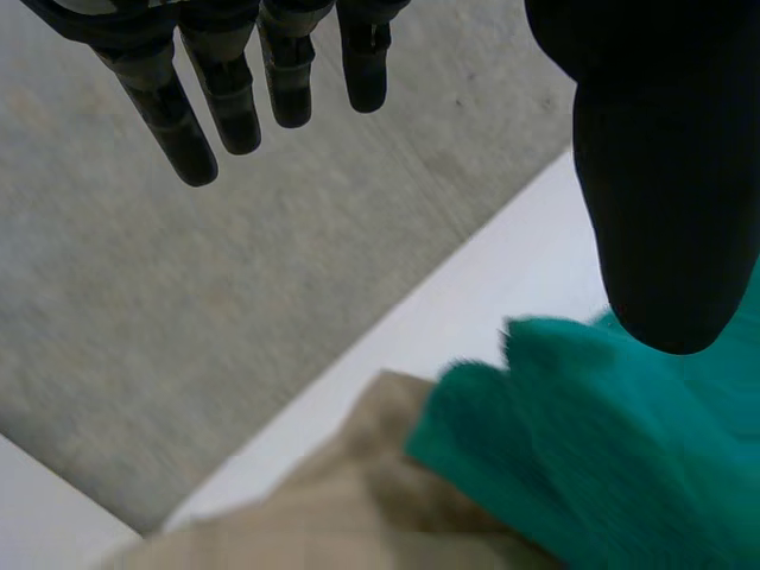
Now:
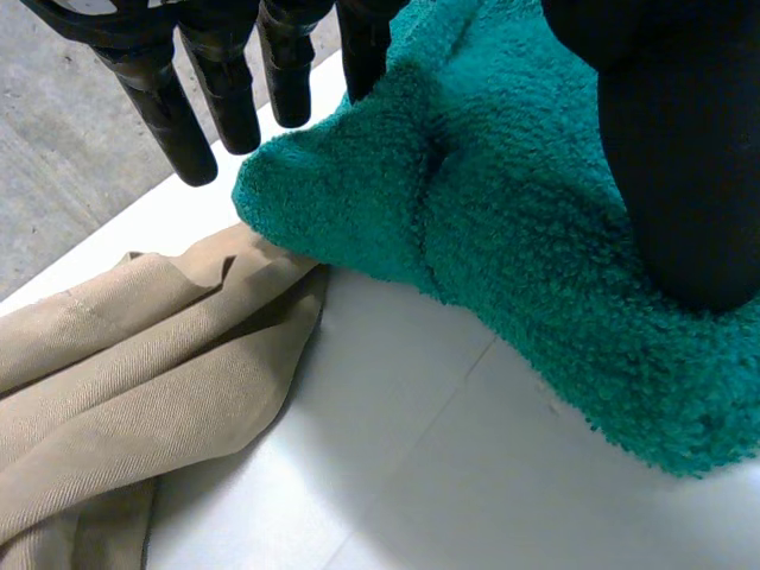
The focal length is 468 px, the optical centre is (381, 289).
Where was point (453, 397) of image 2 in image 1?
out of view
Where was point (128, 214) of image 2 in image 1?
[494, 225]
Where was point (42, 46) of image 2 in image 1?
[443, 97]
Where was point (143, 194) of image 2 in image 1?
[500, 208]
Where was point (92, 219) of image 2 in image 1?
[464, 230]
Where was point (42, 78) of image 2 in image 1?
[441, 121]
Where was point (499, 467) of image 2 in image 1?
out of view
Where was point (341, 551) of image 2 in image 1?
out of view
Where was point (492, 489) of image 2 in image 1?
out of view
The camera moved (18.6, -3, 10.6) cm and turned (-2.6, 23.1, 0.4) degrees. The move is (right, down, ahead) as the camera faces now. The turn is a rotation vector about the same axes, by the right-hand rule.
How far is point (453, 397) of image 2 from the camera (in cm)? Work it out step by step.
Same point in image 1: out of view, so can't triangulate
Depth by eye ~ 24.5 cm
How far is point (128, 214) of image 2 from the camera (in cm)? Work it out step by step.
Same point in image 1: (494, 225)
Lens distortion: small
Corrected for the turn = (494, 225) rotated by (2.6, -23.1, -0.4) degrees = (302, 204)
Parallax in x = 302 - 128 = 174 px
Pixels from centre = 302 - 381 = -79 px
Depth = (focal length * move right - pixels from centre * move ahead) / parallax = (468 * 18.6 - (-79) * 10.6) / 174 = (8704.8 - (-837.4)) / 174 = 9542.2 / 174 = 54.8 cm
